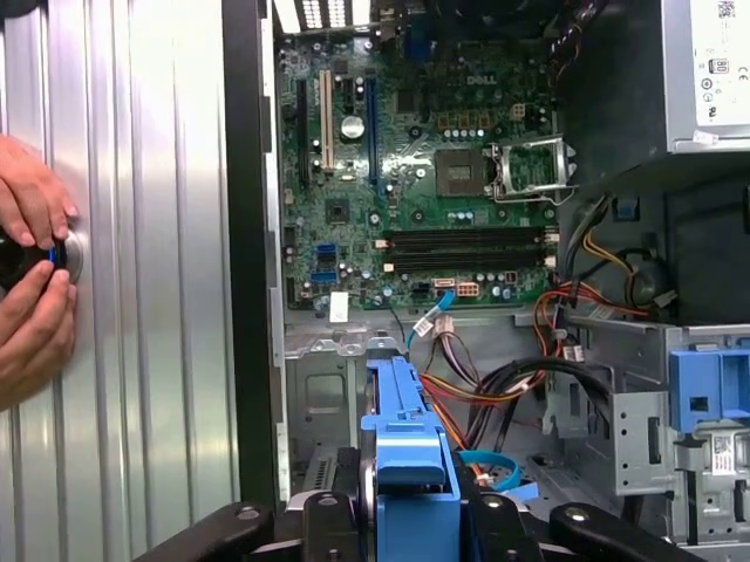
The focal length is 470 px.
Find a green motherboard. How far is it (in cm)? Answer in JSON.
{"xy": [394, 221], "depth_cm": 41.0}
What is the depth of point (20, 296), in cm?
37.0
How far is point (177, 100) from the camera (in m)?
0.42
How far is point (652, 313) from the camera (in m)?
0.41
